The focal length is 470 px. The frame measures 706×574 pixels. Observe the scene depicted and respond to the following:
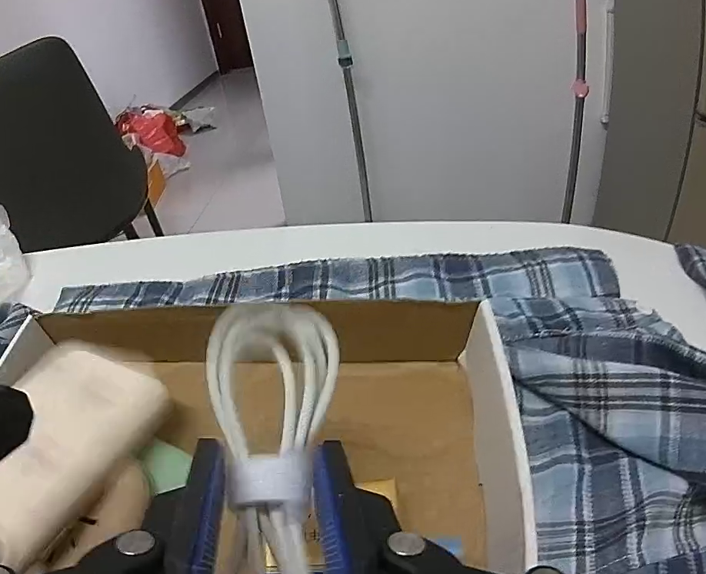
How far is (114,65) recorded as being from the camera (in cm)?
229.4

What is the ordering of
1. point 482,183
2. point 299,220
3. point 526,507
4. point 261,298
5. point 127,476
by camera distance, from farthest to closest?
point 299,220 → point 482,183 → point 261,298 → point 127,476 → point 526,507

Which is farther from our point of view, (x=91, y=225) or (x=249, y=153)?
(x=249, y=153)

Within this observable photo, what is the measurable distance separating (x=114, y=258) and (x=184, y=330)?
0.531 ft

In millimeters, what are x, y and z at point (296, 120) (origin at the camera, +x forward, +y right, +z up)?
(1245, -141, 461)

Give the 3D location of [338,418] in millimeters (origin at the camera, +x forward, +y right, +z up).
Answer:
(208, -6, -59)

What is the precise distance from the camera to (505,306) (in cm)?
26.3

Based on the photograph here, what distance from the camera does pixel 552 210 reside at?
4.247ft

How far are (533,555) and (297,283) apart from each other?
208 millimetres

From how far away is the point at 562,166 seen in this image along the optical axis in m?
1.204

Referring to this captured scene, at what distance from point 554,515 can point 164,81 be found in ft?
11.068

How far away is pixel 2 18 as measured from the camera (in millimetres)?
1415

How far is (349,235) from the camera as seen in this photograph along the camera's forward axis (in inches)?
13.10

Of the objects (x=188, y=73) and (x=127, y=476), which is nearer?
(x=127, y=476)

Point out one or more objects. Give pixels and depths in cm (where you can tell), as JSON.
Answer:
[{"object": "plaid cloth", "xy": [672, 450]}, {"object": "white counter", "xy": [341, 250], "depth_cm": 31.9}, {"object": "coiled white cable", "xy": [272, 404]}, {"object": "dark chair", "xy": [41, 142], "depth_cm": 78.1}]

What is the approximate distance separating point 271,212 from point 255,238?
5.214 ft

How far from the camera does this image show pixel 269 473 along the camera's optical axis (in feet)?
0.331

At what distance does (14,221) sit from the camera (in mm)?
815
